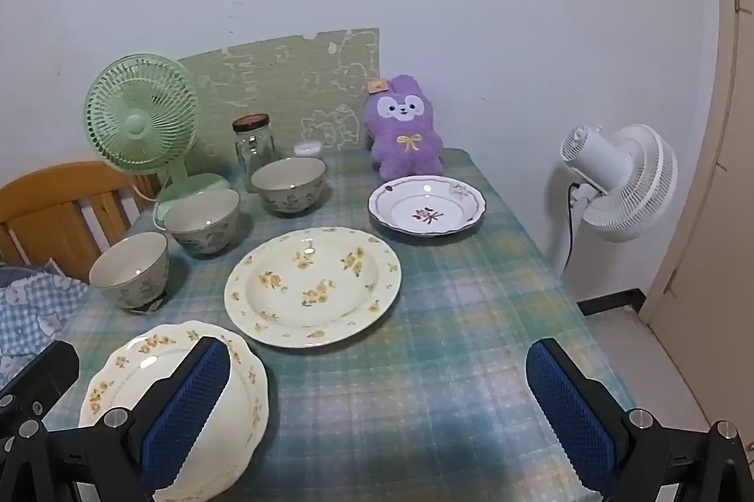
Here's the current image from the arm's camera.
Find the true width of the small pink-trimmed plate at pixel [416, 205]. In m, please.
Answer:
0.173
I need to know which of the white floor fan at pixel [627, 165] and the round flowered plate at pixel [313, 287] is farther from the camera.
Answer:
white floor fan
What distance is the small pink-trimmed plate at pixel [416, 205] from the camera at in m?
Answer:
0.574
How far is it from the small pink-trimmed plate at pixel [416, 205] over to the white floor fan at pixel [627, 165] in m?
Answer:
0.495
